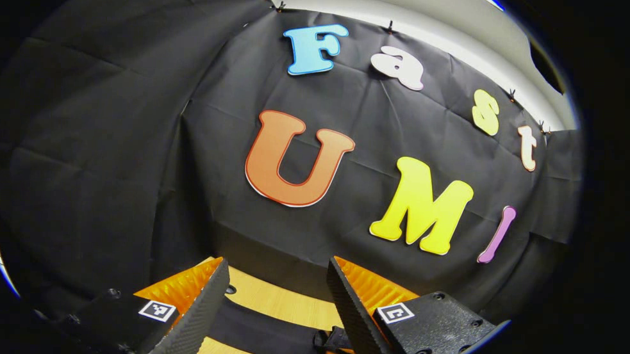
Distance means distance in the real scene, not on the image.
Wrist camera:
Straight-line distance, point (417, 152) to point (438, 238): 33.5 cm.
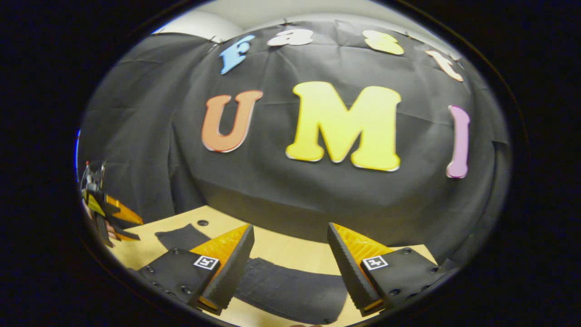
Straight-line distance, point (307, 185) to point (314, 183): 2.9 cm.
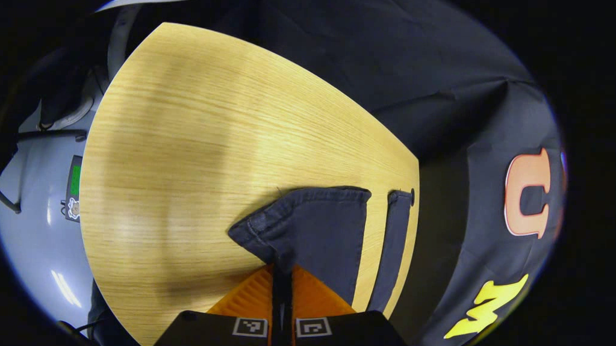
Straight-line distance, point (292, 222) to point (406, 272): 63.0 cm.
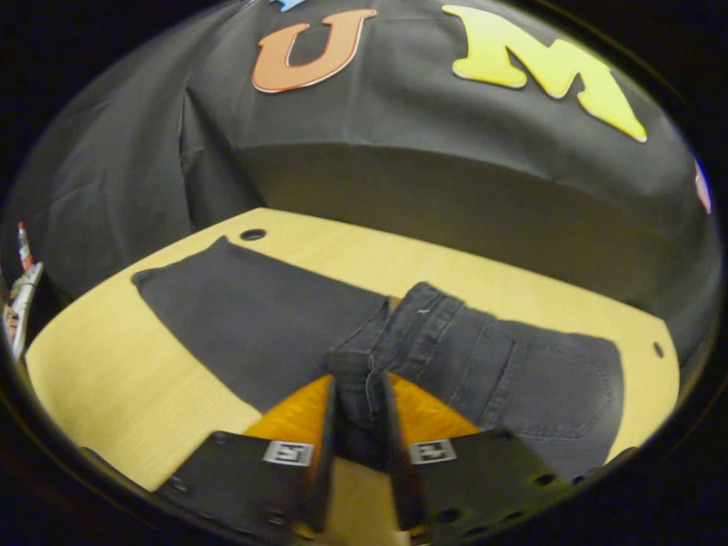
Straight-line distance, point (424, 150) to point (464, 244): 17.7 cm.
